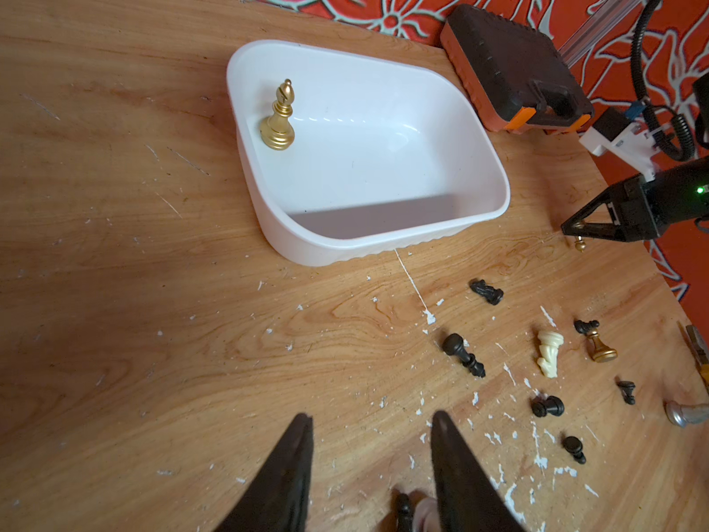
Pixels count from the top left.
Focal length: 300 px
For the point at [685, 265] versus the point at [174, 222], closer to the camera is the point at [174, 222].
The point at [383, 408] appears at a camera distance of 225mm.
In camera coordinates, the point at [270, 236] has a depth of 213mm.
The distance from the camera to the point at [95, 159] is 207mm.
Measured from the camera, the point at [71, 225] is 189mm away.
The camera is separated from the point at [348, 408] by 215mm.
